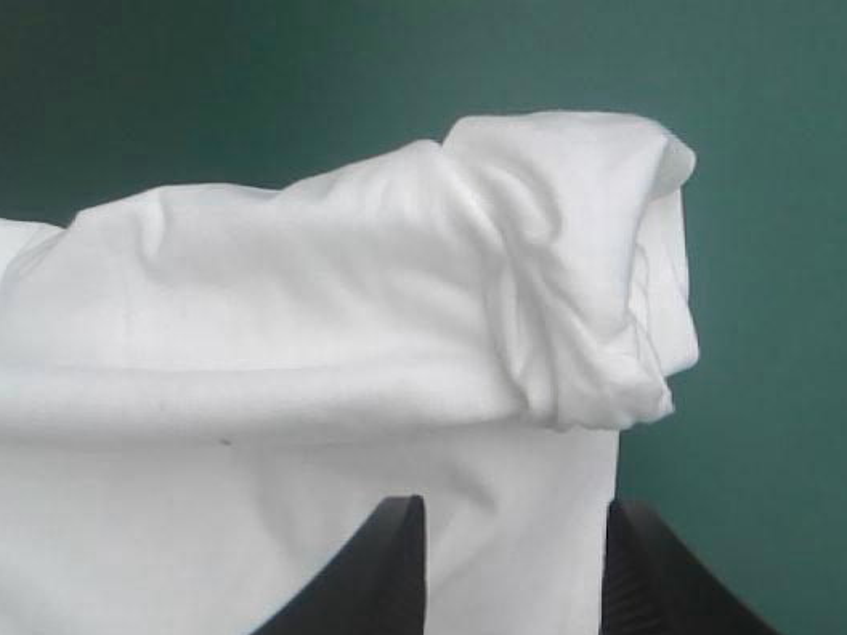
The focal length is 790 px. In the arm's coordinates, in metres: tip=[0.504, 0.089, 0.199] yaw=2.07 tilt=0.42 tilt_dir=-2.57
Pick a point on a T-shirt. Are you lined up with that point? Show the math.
T-shirt: pixel (571, 273)
Where the gripper would land: (519, 485)
Error right in the picture ≈ 0.011 m
Error up in the picture ≈ 0.050 m
Picture right, in the arm's axes = (cos(yaw), sin(yaw)) = (cos(2.07), sin(2.07)) = (-0.479, 0.878)
Picture up, in the arm's axes = (-sin(yaw), cos(yaw)) = (-0.878, -0.479)
Move = error right * picture right + error up * picture up = 0.011 * (-0.479, 0.878) + 0.050 * (-0.878, -0.479) = (-0.049, -0.014) m
Target = tip + move = (0.504, 0.089) + (-0.049, -0.014) = (0.455, 0.075) m
Length of the move = sqrt((-0.049)^2 + (-0.014)^2) = 0.051 m
Lined up (within 0.02 m)? 0.051 >= 0.02, so no
